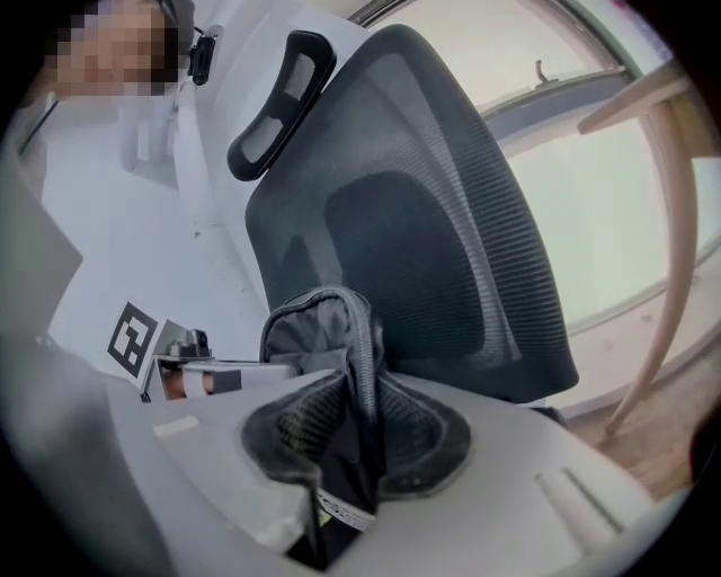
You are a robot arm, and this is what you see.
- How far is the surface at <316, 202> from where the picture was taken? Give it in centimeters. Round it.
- 23 cm
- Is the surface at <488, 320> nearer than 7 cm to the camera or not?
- No
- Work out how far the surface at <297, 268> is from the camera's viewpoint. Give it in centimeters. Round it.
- 28 cm
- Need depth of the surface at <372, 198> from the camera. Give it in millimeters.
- 172 mm
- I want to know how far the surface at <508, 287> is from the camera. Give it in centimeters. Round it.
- 11 cm
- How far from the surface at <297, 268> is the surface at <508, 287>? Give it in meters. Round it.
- 0.28 m
